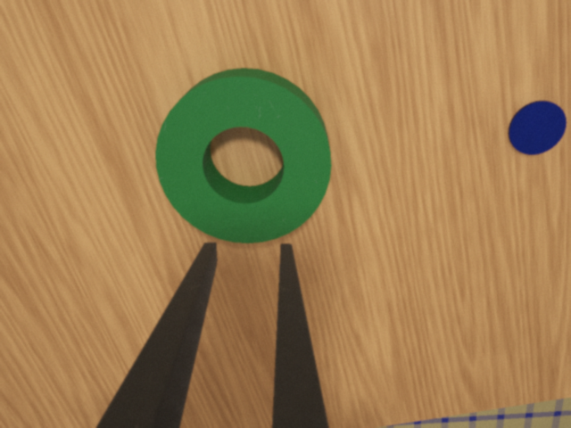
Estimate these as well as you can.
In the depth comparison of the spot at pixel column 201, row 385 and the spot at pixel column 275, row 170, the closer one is the spot at pixel column 275, row 170.
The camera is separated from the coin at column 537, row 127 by 0.20 m.
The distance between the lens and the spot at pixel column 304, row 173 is 0.19 m.
